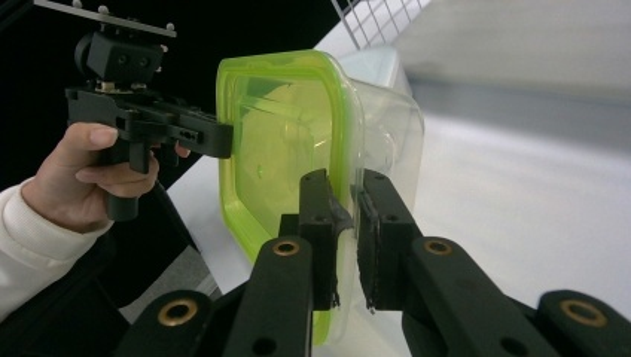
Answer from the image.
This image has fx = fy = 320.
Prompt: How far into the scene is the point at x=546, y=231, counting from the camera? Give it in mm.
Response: 201 millimetres

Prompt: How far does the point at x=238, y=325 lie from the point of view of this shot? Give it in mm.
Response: 47 millimetres

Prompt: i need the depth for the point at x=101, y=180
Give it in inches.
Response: 10 inches

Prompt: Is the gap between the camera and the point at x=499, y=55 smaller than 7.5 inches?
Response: no

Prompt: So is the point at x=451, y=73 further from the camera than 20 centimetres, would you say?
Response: yes

